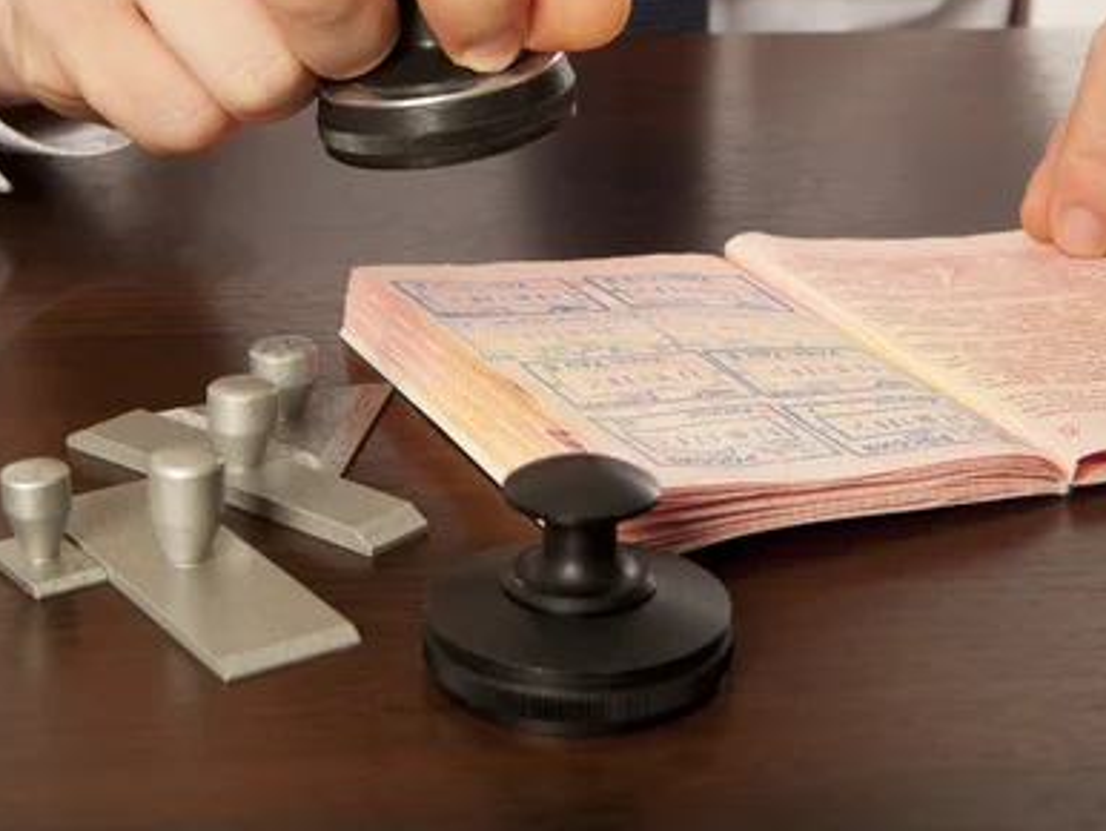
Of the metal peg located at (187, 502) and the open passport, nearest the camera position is the metal peg.
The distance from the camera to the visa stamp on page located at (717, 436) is 60.4 cm.
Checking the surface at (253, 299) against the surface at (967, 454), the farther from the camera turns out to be the surface at (253, 299).
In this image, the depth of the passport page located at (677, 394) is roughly 62.8 cm.
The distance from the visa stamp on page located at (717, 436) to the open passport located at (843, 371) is 5.6 cm.
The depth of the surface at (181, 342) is 69.0 cm.
